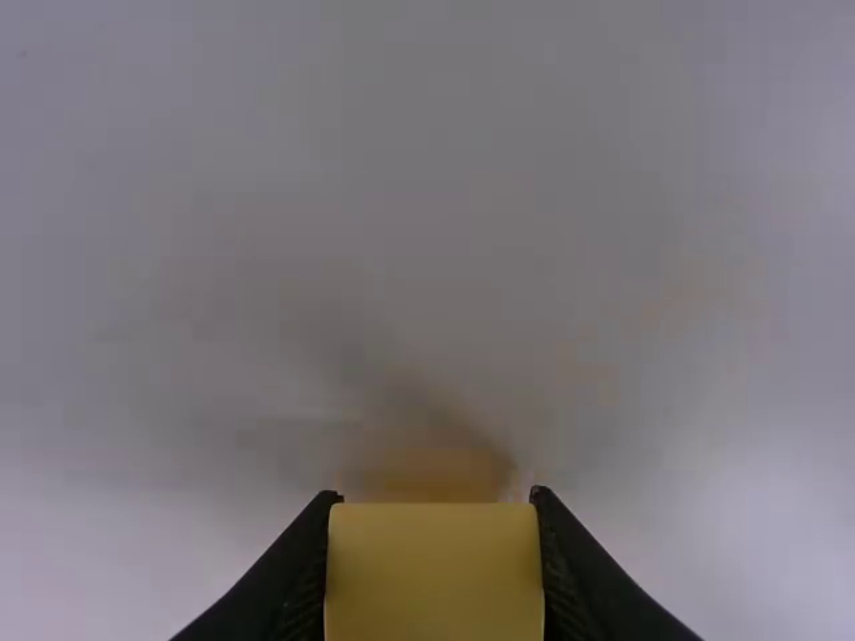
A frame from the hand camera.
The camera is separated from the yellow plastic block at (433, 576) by 79 millimeters.
